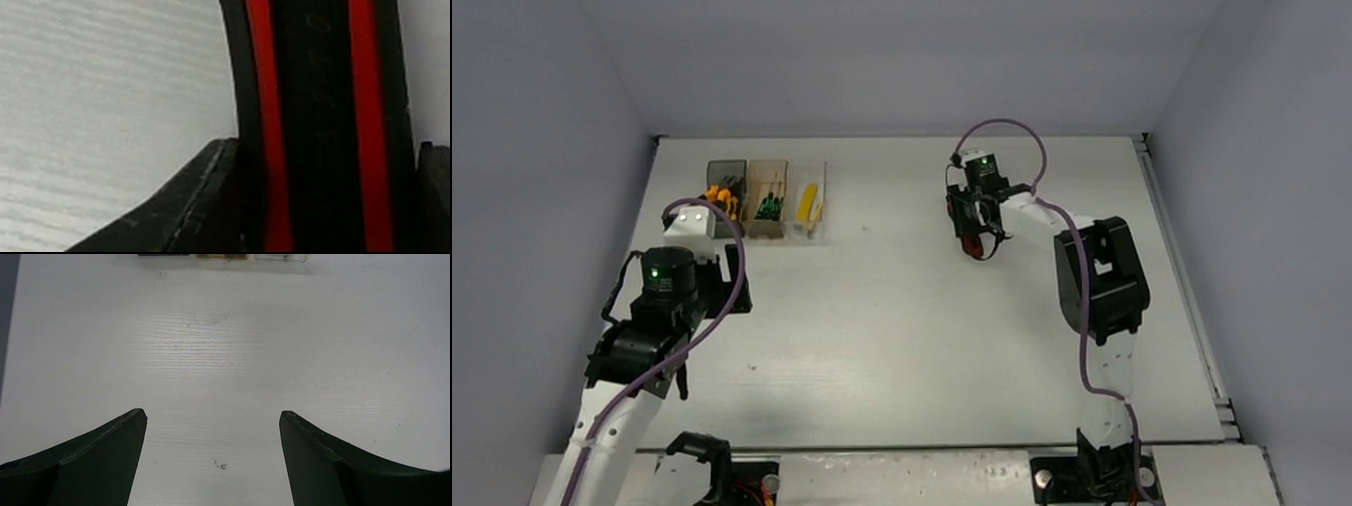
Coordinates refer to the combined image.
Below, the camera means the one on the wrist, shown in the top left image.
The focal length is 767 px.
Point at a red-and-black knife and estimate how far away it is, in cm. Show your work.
Position in the image: (307, 37)
Edge pixels: (234, 74), (405, 64)
Size in pixels = sqrt((405 - 234)**2 + (74 - 64)**2) = 171 px
Actual size ~ 3.1 cm
Distance from the camera = focal length * actual size / size in pixels = 767 * 3.1 / 171 = 13.9 cm
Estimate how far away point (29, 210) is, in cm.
15.7
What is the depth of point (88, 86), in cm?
15.2
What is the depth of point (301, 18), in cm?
13.5
